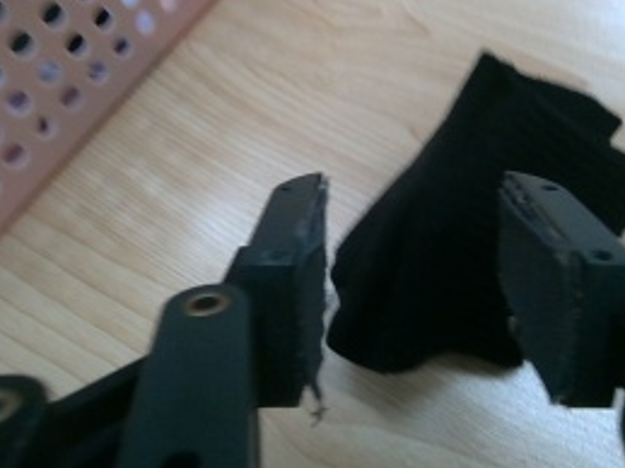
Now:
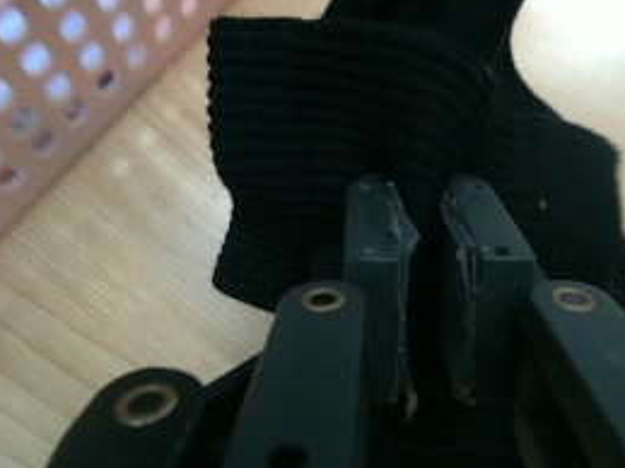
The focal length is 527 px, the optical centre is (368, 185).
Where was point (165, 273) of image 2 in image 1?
[178, 203]
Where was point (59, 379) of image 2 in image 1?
[89, 296]
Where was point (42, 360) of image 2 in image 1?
[75, 281]
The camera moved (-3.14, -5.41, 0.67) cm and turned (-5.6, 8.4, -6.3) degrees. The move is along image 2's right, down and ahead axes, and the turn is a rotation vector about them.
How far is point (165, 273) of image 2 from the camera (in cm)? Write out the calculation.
Same point in image 1: (178, 203)
Lens distortion: small
Without the rotation = (178, 203) rotated by (5.6, -8.4, 6.3) degrees = (86, 124)
Parallax in y = 124 − 273 = -149 px
Pixels from centre = 124 − 185 = -61 px
Depth = (focal length × move down − pixels from centre × move ahead) ÷ parallax = (527 × (-5.41) − (-61) × 0.67) ÷ (-149) = (-2851.07 − (-40.87)) ÷ (-149) = -2810.2 ÷ (-149) = 18.9 cm
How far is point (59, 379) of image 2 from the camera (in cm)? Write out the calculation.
Same point in image 1: (89, 296)
Lens distortion: small
Without the rotation = (89, 296) rotated by (5.6, -8.4, 6.3) degrees = (-23, 213)
Parallax in y = 213 − 379 = -166 px
Pixels from centre = 213 − 185 = 28 px
Depth = (focal length × move down − pixels from centre × move ahead) ÷ parallax = (527 × (-5.41) − 28 × 0.67) ÷ (-166) = (-2851.07 − 18.76) ÷ (-166) = -2869.83 ÷ (-166) = 17.3 cm
